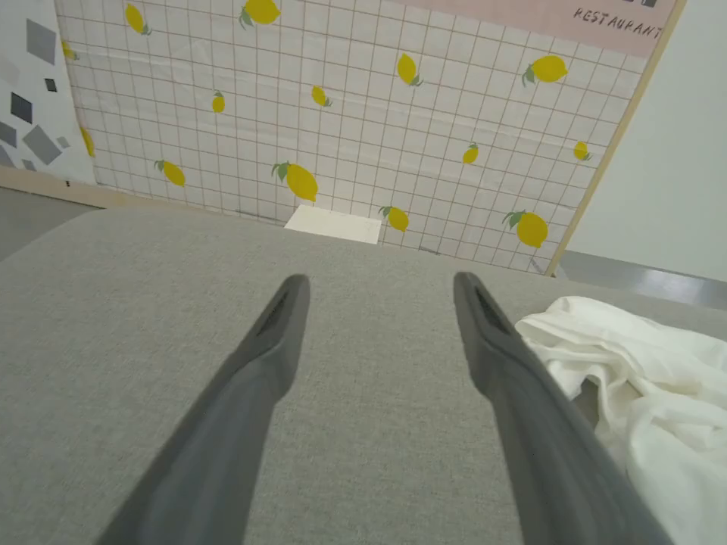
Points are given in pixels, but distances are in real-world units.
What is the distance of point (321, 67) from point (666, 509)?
0.848 meters

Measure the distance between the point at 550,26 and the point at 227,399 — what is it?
87.5 cm

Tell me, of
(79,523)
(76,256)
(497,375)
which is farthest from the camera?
(76,256)

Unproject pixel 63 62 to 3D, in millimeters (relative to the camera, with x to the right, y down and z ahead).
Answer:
(-694, -486, 817)

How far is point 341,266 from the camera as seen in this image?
0.394 metres

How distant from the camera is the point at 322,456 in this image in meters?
0.225

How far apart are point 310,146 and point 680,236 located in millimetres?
1098

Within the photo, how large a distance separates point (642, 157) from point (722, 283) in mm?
558

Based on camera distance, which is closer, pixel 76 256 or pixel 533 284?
pixel 76 256

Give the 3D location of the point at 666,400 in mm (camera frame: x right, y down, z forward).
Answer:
(188, 80, 224)

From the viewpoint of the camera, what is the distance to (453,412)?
260mm

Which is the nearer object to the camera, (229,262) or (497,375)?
(497,375)

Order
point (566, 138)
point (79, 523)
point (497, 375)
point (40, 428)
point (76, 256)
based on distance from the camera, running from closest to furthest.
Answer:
1. point (497, 375)
2. point (79, 523)
3. point (40, 428)
4. point (76, 256)
5. point (566, 138)

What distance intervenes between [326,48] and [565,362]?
746 mm

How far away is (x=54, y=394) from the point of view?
0.770 feet

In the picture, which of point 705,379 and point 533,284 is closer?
point 705,379

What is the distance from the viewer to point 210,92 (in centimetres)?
82.9

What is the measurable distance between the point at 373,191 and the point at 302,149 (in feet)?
0.650

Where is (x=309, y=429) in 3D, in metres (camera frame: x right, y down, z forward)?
(-0.034, 0.099, 0.237)

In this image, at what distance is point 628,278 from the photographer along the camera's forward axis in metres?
1.156

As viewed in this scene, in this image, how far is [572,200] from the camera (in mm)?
864

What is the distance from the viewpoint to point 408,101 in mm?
788

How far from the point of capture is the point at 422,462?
0.755 feet
